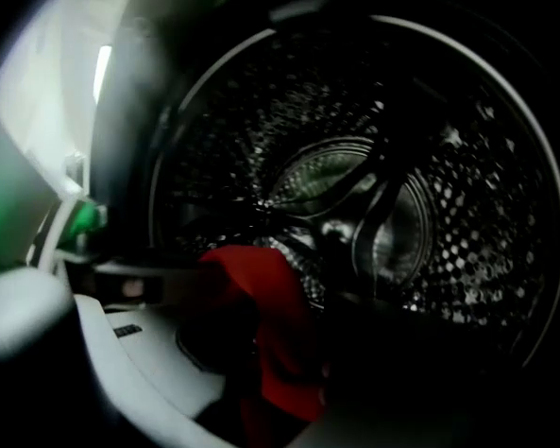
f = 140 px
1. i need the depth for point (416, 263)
The distance from the camera to point (416, 263) is 27.2 centimetres.
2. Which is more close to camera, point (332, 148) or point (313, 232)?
From the camera's viewpoint, the closer of point (332, 148) and point (313, 232) is point (332, 148).
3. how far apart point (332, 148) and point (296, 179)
distance from point (332, 148) to point (296, 179) is roughly 15.2 centimetres
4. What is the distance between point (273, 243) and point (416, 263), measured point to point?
Straight-line distance, point (273, 243) to point (416, 263): 45.5 centimetres.
